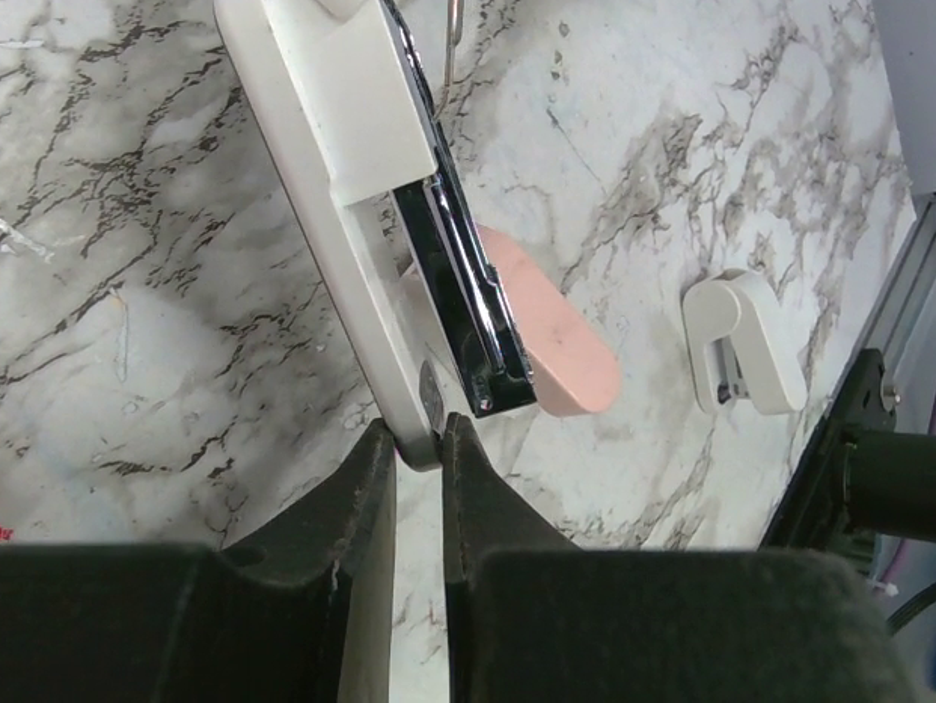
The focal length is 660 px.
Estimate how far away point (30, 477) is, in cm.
12.9
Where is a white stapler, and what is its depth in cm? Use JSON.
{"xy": [742, 355], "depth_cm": 28.3}
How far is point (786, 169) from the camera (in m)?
0.373
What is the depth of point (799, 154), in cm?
38.6
